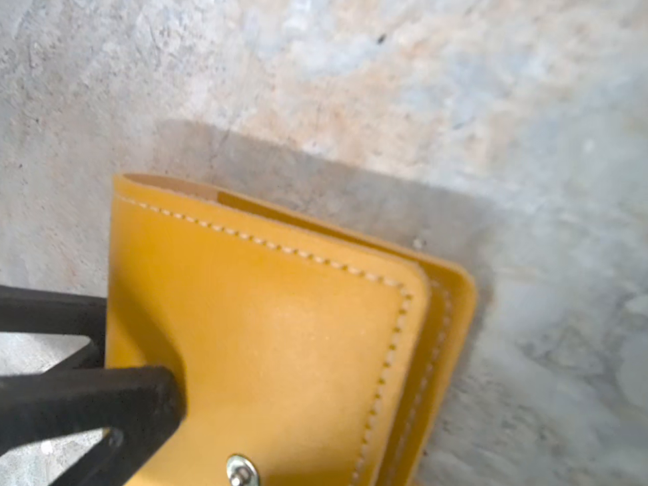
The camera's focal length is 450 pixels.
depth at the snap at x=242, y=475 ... 9.1 cm
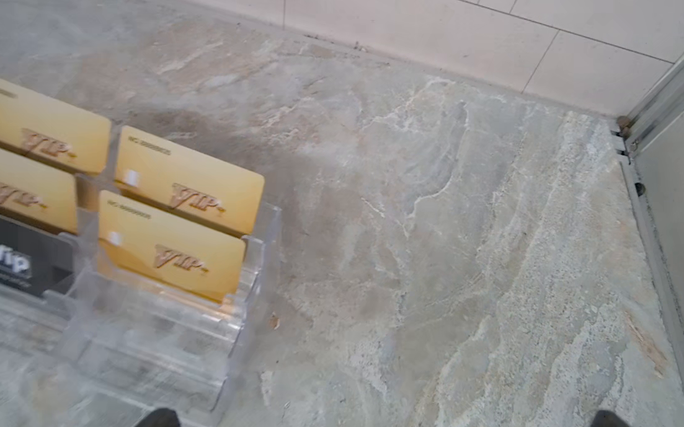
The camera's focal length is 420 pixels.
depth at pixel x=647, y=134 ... 48.4 cm
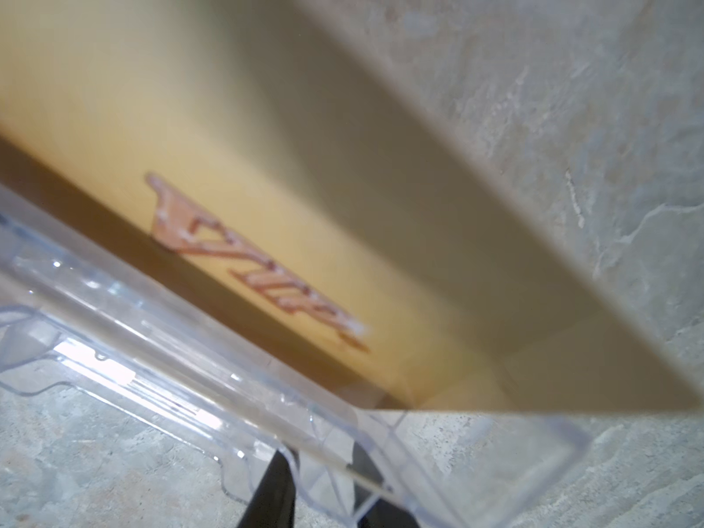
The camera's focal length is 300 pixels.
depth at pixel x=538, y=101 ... 14.8 cm
